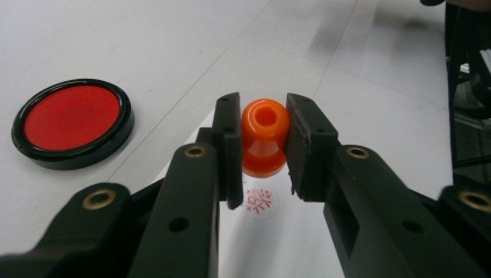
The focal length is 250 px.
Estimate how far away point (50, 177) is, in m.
0.148
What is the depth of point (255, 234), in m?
0.139
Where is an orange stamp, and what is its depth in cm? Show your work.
Location: (264, 139)
Opposite edges: (266, 99), (266, 176)
Size in the image = 176 - 99 = 77 px
Physical size ≈ 3.2 cm
Distance from the camera = focal length * physical size / size in the image = 250 * 3.2 / 77 = 10.4 cm
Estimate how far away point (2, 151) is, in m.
0.155
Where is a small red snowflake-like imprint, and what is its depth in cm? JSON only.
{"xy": [259, 202], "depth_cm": 15.0}
